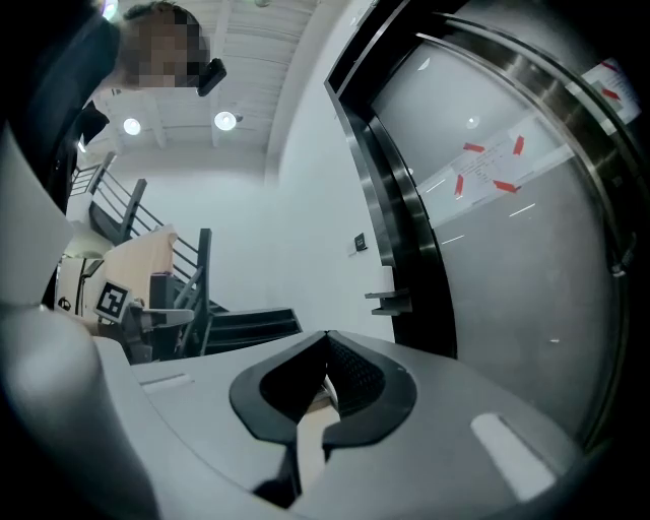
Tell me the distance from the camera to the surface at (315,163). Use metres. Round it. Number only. 1.5
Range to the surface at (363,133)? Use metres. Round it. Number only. 0.9
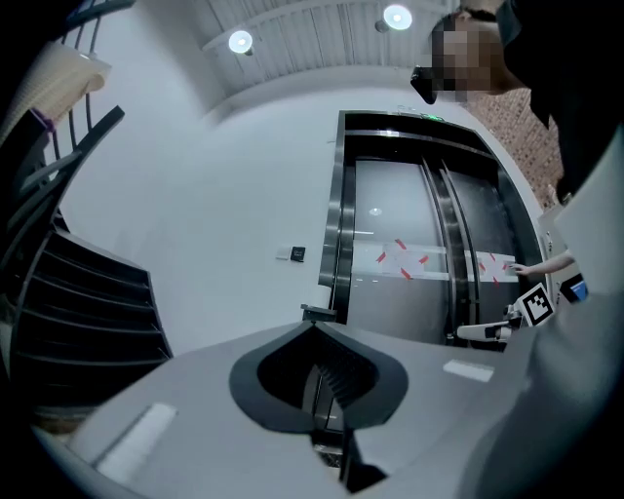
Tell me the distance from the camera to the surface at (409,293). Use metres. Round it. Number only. 0.8
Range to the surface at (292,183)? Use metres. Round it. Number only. 1.1
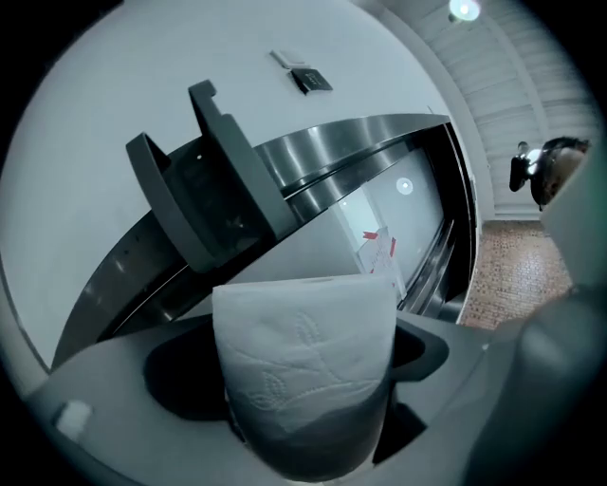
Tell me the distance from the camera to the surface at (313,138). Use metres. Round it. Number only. 0.2
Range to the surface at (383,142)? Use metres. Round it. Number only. 0.3
